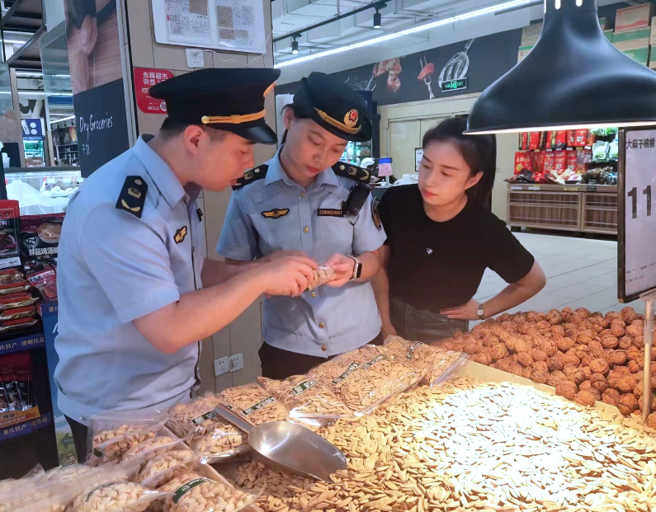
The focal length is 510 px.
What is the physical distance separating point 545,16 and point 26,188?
350 centimetres

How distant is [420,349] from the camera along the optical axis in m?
1.63

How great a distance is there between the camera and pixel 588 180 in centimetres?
890

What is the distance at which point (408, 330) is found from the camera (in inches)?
83.0

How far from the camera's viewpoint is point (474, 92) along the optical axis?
1105 centimetres

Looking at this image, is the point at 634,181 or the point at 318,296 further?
the point at 318,296

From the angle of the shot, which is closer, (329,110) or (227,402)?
(227,402)

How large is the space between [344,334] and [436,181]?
67cm

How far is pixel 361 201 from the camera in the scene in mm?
1890

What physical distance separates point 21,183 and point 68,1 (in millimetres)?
1287

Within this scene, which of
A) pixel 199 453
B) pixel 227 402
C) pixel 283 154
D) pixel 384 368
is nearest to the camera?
pixel 199 453

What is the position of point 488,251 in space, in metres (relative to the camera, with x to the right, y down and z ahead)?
(0.65, -0.02, 2.05)

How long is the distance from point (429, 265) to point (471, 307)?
236mm

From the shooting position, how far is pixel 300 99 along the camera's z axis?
5.36 ft

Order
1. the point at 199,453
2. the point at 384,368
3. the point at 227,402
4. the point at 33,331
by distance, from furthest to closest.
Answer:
the point at 33,331 → the point at 384,368 → the point at 227,402 → the point at 199,453

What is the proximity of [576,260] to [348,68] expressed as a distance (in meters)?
9.26

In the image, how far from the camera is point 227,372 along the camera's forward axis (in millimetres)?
2977

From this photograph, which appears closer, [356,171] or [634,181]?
[634,181]

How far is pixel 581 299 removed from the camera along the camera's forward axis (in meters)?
5.40

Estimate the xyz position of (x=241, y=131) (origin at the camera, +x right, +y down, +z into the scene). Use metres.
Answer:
(-0.21, -0.30, 1.22)

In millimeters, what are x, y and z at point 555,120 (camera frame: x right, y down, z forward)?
(539, -320, 1200)

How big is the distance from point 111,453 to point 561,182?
31.7 feet

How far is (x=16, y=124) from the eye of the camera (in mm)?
4434
